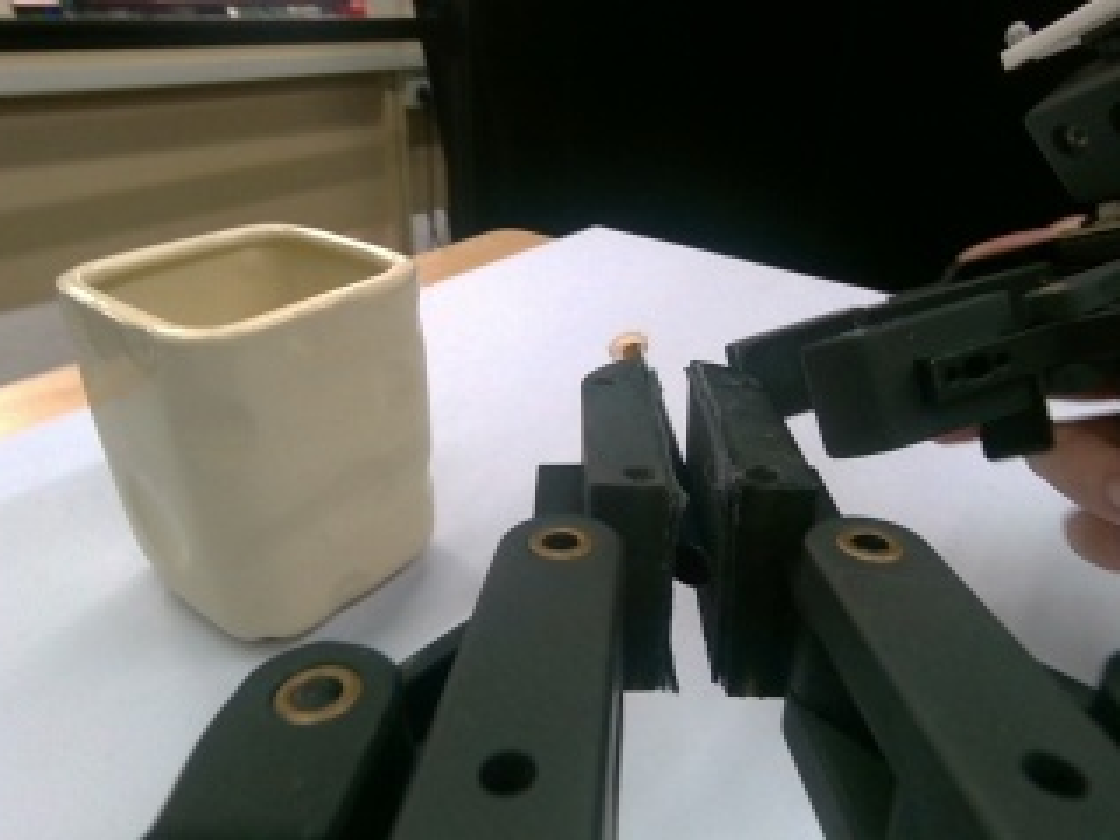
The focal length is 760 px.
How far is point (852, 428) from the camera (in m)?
0.158
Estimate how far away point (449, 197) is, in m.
1.589
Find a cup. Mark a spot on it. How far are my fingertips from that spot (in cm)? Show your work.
Where the fingertips would meet: pixel (659, 433), depth ≈ 11.2 cm
Cup: pixel (243, 327), depth ≈ 18.6 cm
Ahead = object depth - fingertip depth = 18.6 - 11.2 = 7.4 cm
Right of the fingertips ≈ -9.6 cm
Down from the fingertips ≈ -2.5 cm
Straight-line distance = √(ahead² + right² + down²) = √(7.4² + (-9.6)² + (-2.5)²) = 12.4 cm
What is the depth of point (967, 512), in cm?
31.7
